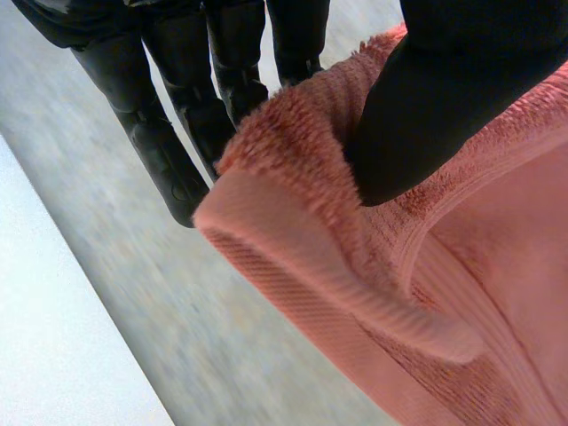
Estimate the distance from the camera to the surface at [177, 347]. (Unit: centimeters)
55.5
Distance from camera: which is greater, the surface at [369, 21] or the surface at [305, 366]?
surface at [369, 21]
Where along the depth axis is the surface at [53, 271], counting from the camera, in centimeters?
60.5
